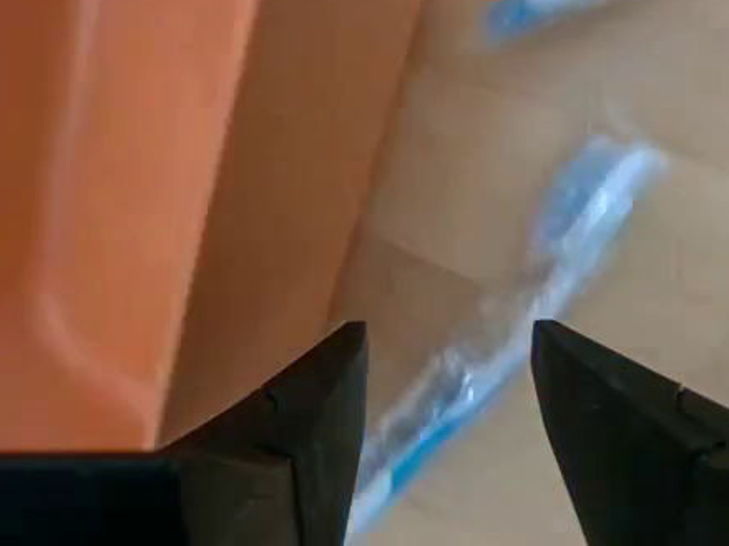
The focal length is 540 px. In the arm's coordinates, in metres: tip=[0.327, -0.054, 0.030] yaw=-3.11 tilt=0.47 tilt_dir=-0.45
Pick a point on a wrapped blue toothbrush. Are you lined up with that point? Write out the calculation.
Wrapped blue toothbrush: at (543, 287)
Spot straight below the gripper: (491, 305)
Error right in the picture ~ 0.013 m
Error up in the picture ~ 0.006 m
Picture right, in the arm's axes = (cos(yaw), sin(yaw)) = (cos(-3.11), sin(-3.11)) = (-1.000, -0.032)
Picture up, in the arm's axes = (-sin(yaw), cos(yaw)) = (0.032, -1.000)
Move = error right * picture right + error up * picture up = 0.013 * (-1.000, -0.032) + 0.006 * (0.032, -1.000) = (-0.013, -0.006) m
New position = tip + move = (0.327, -0.054) + (-0.013, -0.006) = (0.314, -0.060) m
Length of the move = sqrt((-0.013)**2 + (-0.006)**2) = 0.014 m
Lined up (within 0.02 m)? 0.014 < 0.02, so yes
